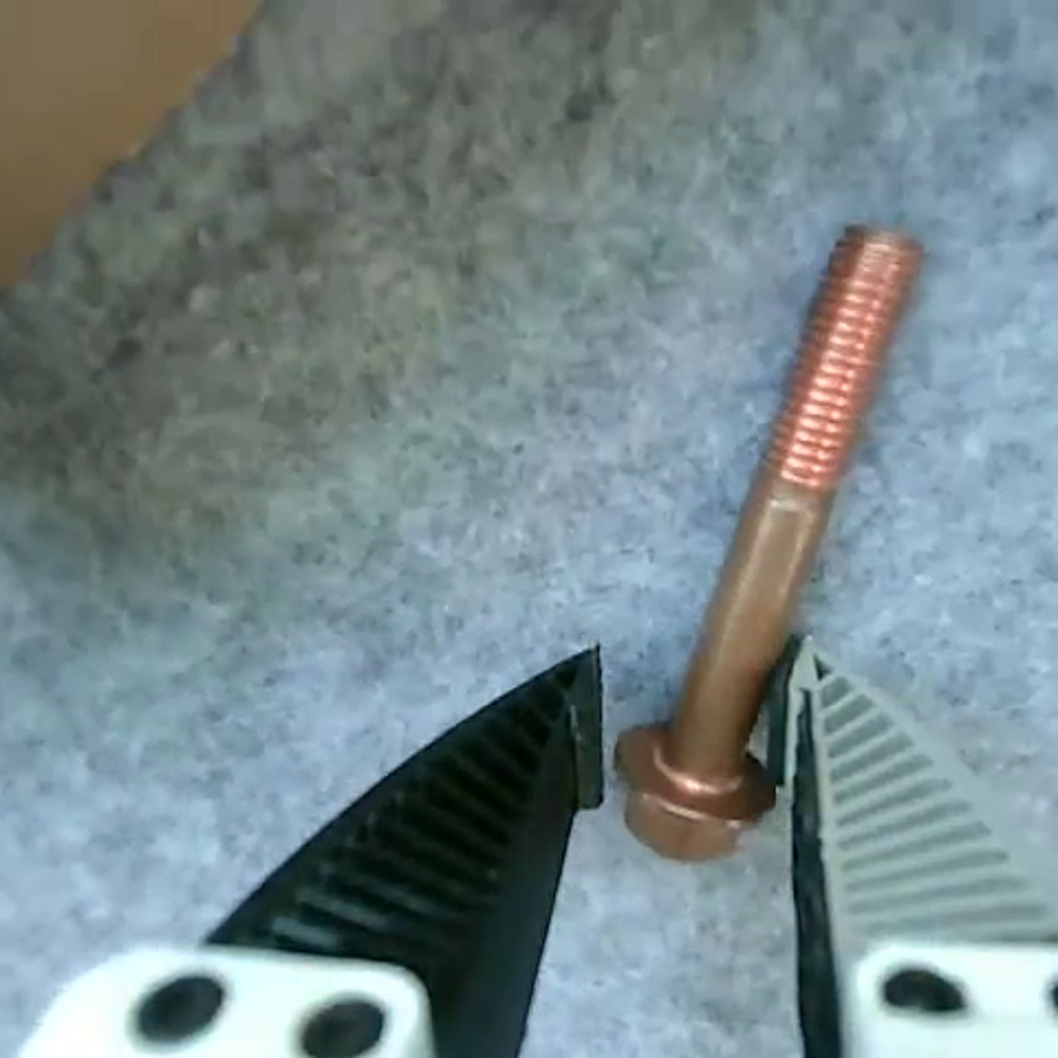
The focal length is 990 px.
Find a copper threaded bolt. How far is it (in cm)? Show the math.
Location: (796, 508)
Edges: (673, 856), (840, 239)
Apparent size = sqrt((840 - 673)^2 + (856 - 239)^2) = 639 px
Real size: about 7.2 cm
Depth = focal length * real size / apparent size = 990 * 7.2 / 639 = 11.2 cm
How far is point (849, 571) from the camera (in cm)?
11.7
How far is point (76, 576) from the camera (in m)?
0.120
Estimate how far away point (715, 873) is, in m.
0.135
